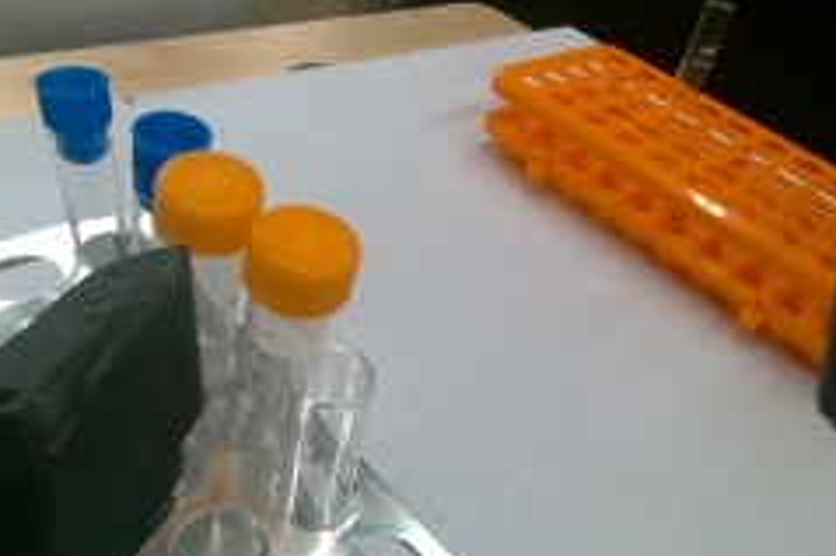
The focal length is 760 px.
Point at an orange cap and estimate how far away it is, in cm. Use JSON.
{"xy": [302, 260], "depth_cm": 13.5}
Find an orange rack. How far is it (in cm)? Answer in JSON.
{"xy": [704, 187], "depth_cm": 37.8}
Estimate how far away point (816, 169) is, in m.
0.42
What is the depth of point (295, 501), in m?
0.16
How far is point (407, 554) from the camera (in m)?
0.16
